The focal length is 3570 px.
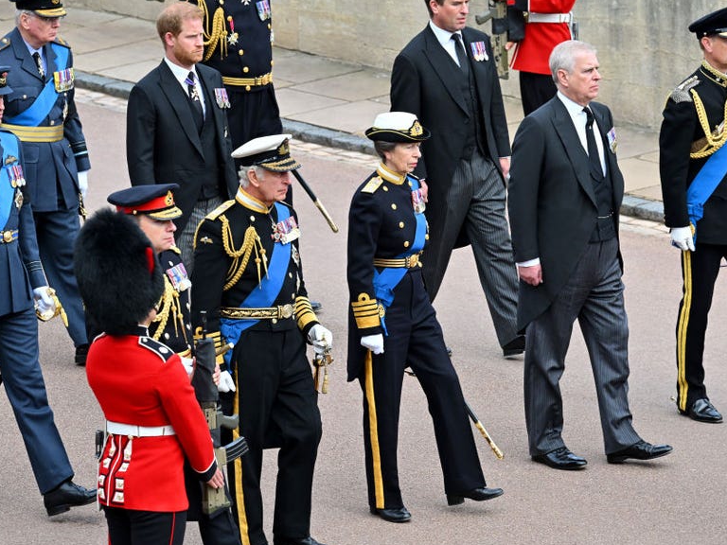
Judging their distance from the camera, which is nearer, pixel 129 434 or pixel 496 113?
pixel 129 434

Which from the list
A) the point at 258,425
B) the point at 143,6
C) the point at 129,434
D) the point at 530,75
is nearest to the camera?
the point at 129,434

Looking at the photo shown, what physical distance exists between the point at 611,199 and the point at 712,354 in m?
3.11

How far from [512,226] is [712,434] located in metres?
1.70

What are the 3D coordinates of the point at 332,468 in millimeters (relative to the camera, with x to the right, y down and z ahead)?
(-152, 973, 17703)

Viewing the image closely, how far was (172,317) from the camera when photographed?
14.2 m

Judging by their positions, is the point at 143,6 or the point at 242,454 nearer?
the point at 242,454

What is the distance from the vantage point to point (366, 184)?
1627cm

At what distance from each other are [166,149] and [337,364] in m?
2.16

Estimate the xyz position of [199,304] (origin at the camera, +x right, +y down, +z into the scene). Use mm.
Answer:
(-683, 132, 14871)

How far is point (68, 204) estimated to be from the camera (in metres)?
20.4

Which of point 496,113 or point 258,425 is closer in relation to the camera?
point 258,425

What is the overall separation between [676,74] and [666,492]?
12567 mm

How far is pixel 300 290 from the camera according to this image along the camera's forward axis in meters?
15.5

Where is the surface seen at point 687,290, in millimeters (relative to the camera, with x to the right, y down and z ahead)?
(1736, 99, 19132)

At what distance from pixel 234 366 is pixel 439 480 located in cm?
260

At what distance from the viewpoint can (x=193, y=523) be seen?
53.8ft

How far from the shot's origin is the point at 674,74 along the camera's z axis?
29.2 meters

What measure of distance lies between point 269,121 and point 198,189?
2.84 meters

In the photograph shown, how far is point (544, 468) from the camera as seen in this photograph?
17714 millimetres

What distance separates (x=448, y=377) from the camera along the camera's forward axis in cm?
1648

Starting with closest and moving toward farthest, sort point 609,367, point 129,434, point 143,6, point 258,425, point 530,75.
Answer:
point 129,434, point 258,425, point 609,367, point 530,75, point 143,6

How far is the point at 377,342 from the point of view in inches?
628
